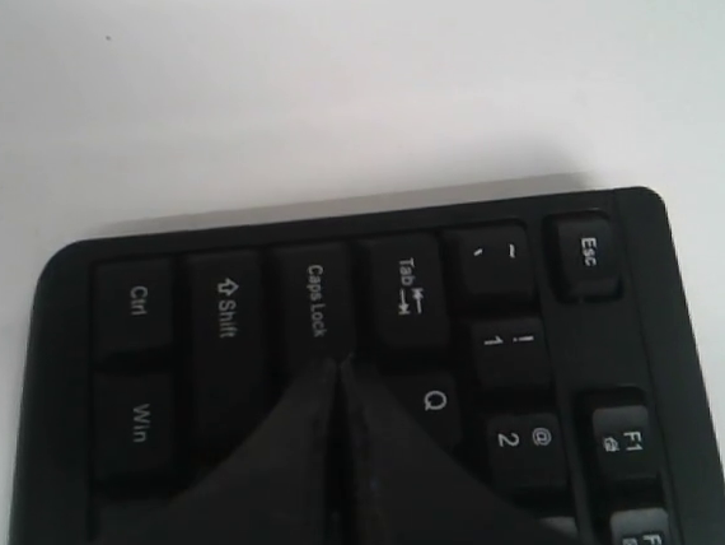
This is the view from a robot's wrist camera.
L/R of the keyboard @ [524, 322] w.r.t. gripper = right
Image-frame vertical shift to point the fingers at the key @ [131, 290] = up
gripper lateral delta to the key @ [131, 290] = 4 cm left
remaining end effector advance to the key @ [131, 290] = 2 cm
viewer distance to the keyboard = 13 cm
